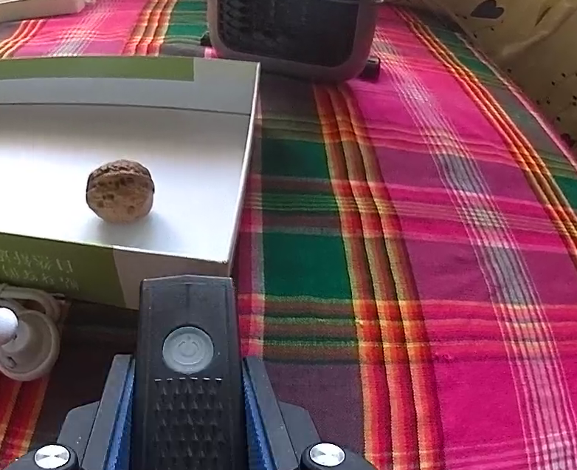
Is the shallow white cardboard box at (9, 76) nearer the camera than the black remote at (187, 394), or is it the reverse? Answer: The black remote.
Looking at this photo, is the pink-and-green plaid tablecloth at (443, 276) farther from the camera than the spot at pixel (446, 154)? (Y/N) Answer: N
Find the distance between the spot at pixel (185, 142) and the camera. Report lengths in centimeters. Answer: 23.4 centimeters or so.
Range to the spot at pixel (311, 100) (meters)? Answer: Close to 0.290 meters.
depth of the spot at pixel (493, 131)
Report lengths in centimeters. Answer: Its depth is about 30.5 centimeters.
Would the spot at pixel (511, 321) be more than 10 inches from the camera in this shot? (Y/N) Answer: N
